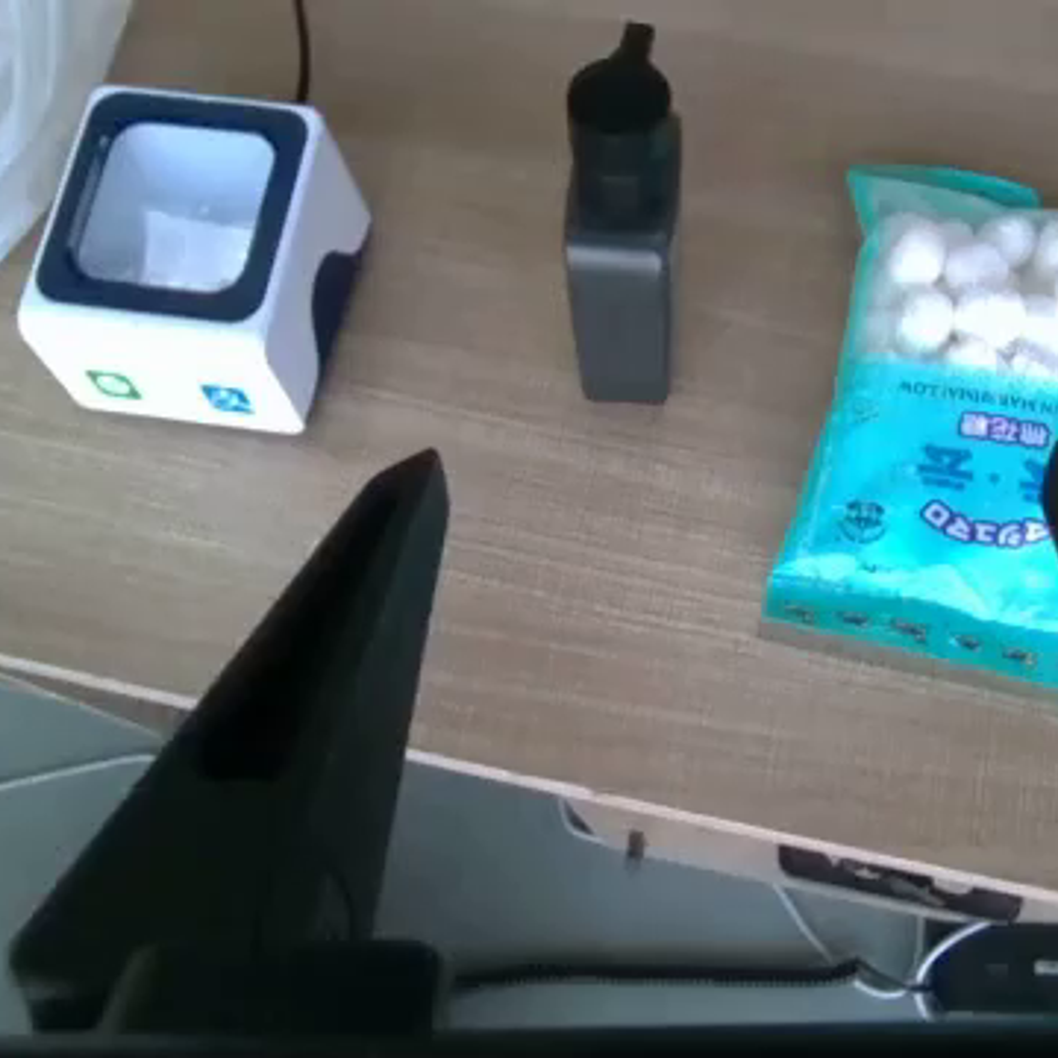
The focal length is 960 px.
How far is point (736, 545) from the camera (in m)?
0.381
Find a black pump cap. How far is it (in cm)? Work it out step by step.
Position in the image: (621, 104)
Endpoints: (572, 127), (672, 118)
Size in the image = sqrt((672 - 572)^2 + (127 - 118)^2) = 100 px
True size: about 2.9 cm
Depth = focal length * true size / size in the image = 960 * 2.9 / 100 = 27.8 cm
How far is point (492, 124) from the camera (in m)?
0.456
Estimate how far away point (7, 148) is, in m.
0.373
